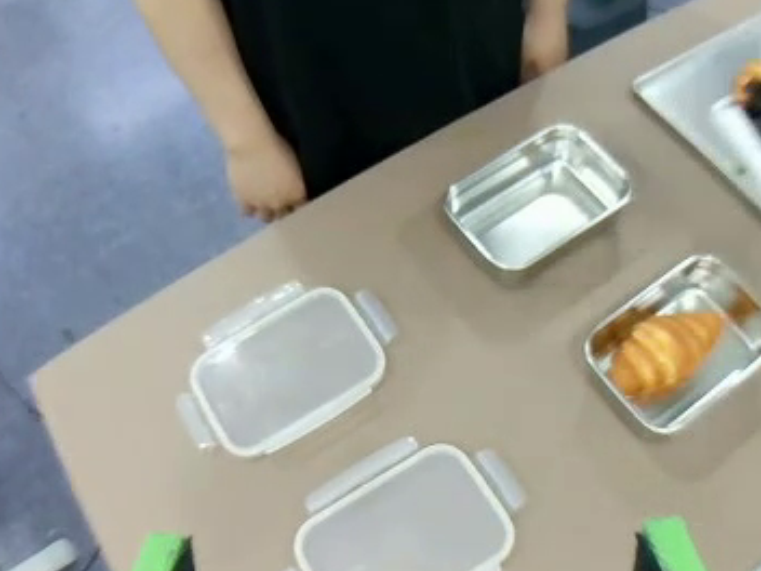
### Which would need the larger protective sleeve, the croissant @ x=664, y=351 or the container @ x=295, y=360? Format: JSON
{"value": "the container"}

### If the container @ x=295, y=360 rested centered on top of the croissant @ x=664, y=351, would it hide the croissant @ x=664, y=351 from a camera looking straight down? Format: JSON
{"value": "yes"}

